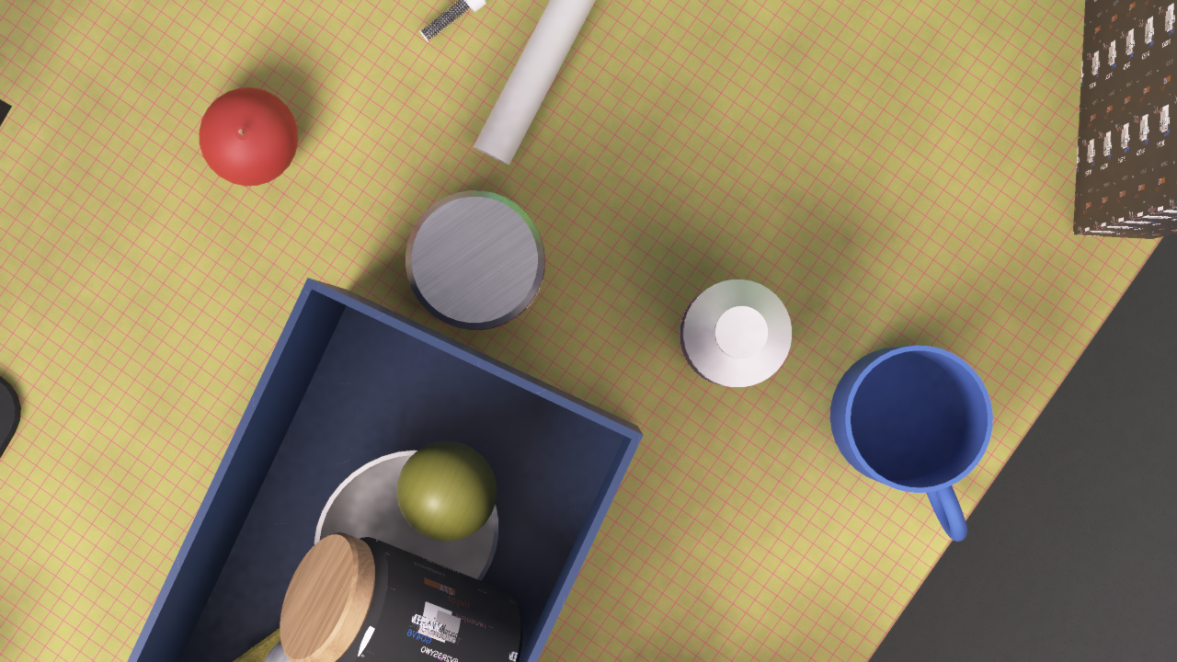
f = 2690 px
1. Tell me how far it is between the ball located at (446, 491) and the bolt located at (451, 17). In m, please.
roughly 0.3 m
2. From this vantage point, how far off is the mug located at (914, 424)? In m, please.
roughly 1.7 m
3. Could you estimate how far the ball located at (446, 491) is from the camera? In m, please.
roughly 1.5 m
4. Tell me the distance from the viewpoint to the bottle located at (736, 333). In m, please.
roughly 1.5 m
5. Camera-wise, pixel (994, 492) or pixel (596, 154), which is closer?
pixel (596, 154)
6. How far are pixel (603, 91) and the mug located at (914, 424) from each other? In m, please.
roughly 0.3 m
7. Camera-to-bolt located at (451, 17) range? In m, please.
roughly 1.7 m
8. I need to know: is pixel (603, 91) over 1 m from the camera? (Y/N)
Y
